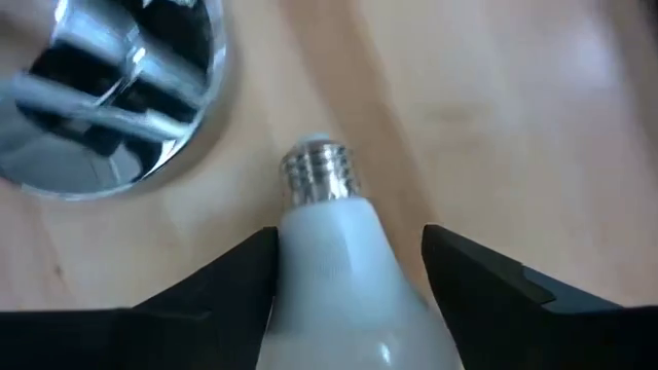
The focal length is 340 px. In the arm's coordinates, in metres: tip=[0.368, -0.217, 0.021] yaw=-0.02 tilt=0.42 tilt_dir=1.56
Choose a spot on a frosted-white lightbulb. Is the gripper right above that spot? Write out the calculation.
Frosted-white lightbulb: at (329, 268)
Where the gripper would land: (360, 240)
Offset right in the picture ~ -0.010 m
Offset up in the picture ~ -0.006 m
Picture right, in the arm's axes = (cos(yaw), sin(yaw)) = (cos(-0.02), sin(-0.02)) = (1.000, -0.020)
Picture up, in the arm's axes = (-sin(yaw), cos(yaw)) = (0.020, 1.000)
Move = offset right * picture right + offset up * picture up = -0.010 * (1.000, -0.020) + (-0.006) * (0.020, 1.000) = (-0.010, -0.006) m
Target = tip + move = (0.368, -0.217) + (-0.010, -0.006) = (0.358, -0.223) m
Length of the move = sqrt((-0.010)**2 + (-0.006)**2) = 0.012 m
Lined up (within 0.02 m)? 0.012 < 0.02, so yes
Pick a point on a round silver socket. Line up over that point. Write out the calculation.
Round silver socket: at (113, 93)
Where the gripper would land: (360, 240)
Offset right in the picture ~ -0.084 m
Offset up in the picture ~ 0.049 m
Picture right, in the arm's axes = (cos(yaw), sin(yaw)) = (cos(-0.02), sin(-0.02)) = (1.000, -0.020)
Picture up, in the arm's axes = (-sin(yaw), cos(yaw)) = (0.020, 1.000)
Move = offset right * picture right + offset up * picture up = -0.084 * (1.000, -0.020) + 0.049 * (0.020, 1.000) = (-0.083, 0.051) m
Target = tip + move = (0.368, -0.217) + (-0.083, 0.051) = (0.285, -0.166) m
Length of the move = sqrt((-0.083)**2 + 0.051**2) = 0.097 m
Already lined up (within 0.02 m)? 0.097 >= 0.02, so no
